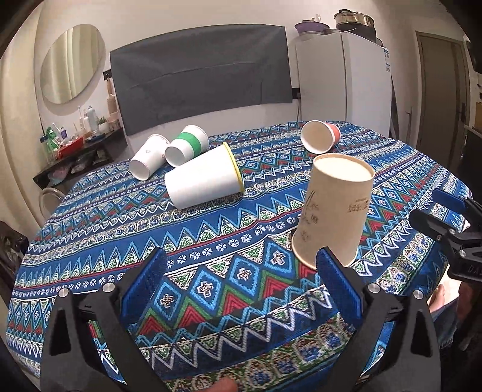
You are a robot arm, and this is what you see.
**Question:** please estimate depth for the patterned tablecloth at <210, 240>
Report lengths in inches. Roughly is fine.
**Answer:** 8 in

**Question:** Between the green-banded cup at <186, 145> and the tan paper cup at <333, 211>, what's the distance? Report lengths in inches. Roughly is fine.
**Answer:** 13 in

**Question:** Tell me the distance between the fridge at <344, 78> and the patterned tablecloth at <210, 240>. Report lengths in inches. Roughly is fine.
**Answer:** 42 in

